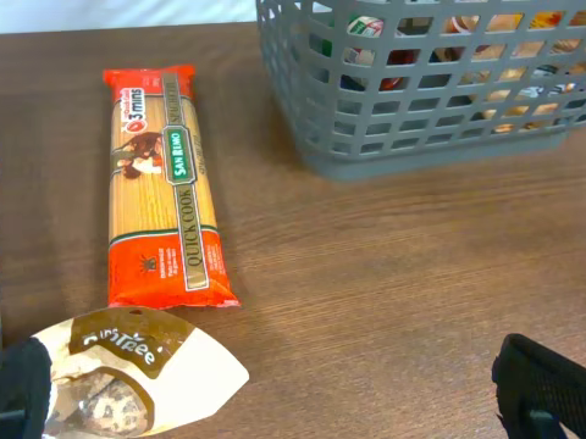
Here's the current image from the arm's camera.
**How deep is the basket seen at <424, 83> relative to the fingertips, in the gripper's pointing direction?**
26.1 cm.

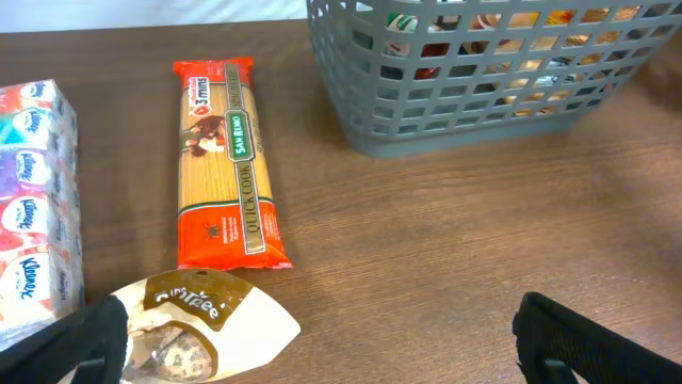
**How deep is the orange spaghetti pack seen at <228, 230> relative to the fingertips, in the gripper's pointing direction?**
17.4 cm.

